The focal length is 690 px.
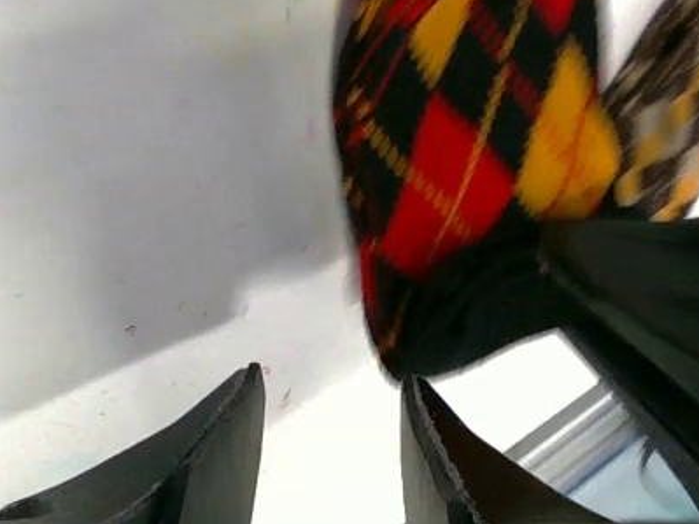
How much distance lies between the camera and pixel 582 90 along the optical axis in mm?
172

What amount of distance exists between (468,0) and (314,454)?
0.139m

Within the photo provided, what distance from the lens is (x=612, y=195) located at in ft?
0.618

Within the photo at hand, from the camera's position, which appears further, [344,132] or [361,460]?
[361,460]

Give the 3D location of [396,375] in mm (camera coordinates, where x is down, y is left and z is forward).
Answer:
(29, -12, 170)

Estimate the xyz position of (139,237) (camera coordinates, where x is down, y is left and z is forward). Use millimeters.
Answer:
(-5, 42, 140)

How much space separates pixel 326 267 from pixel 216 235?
0.116ft

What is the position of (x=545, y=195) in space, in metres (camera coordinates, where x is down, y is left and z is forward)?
(-0.016, -0.049, 0.172)

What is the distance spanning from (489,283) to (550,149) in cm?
3.6

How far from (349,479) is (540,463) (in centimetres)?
13.2

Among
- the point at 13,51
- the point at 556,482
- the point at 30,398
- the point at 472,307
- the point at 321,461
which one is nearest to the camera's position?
the point at 13,51

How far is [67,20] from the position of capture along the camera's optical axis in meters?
0.113

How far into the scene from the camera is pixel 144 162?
0.133 m

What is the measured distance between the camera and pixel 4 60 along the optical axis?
11.0 cm

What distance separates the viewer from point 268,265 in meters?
0.165

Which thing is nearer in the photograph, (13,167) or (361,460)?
(13,167)

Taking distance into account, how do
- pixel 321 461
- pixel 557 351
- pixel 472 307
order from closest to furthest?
pixel 472 307, pixel 321 461, pixel 557 351

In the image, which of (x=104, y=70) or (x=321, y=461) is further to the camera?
(x=321, y=461)

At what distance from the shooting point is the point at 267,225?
158 mm

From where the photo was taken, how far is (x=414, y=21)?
0.457 ft

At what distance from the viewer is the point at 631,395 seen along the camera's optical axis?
160 millimetres

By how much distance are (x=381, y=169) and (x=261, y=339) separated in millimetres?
55
